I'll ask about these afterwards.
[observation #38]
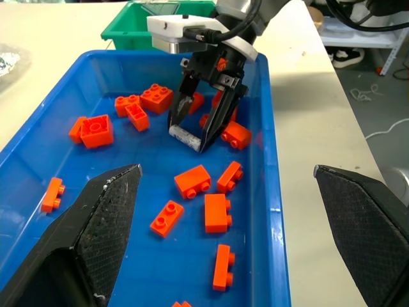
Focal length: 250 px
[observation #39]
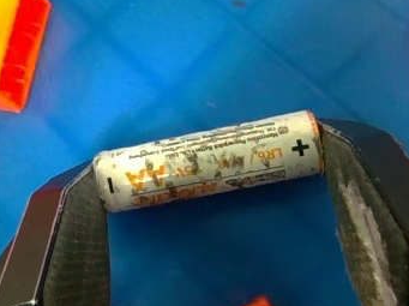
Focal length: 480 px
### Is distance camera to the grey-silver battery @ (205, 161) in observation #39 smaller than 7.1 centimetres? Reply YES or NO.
NO.

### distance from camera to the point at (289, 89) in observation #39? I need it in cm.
Approximately 12.0 centimetres.

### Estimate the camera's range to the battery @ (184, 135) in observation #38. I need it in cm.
Approximately 28.0 centimetres.

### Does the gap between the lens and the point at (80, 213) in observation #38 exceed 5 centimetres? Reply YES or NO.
YES.

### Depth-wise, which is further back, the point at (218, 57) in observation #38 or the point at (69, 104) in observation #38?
The point at (69, 104) in observation #38.

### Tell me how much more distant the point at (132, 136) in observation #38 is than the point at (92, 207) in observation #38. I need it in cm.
Approximately 23.3 centimetres.

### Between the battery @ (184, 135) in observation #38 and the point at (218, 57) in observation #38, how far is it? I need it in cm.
Approximately 8.9 centimetres.

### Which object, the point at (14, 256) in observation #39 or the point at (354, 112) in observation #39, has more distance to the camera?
The point at (354, 112) in observation #39.

